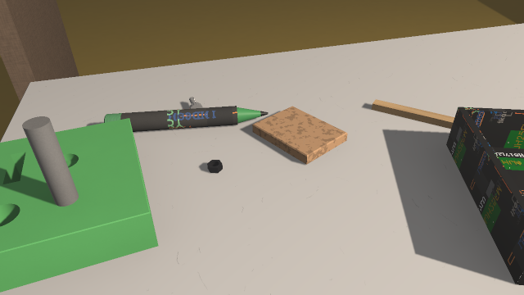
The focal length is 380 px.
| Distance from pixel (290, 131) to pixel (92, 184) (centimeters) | 15.0cm |
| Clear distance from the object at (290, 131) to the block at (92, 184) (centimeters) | 9.3cm |
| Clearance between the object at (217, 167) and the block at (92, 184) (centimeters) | 4.5cm |
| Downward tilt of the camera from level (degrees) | 34° |
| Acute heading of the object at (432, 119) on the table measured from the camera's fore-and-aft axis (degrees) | 59° |
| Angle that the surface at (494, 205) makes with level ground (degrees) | 90° |
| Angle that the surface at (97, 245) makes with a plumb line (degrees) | 0° |
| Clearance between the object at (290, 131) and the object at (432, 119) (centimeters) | 5.9cm |
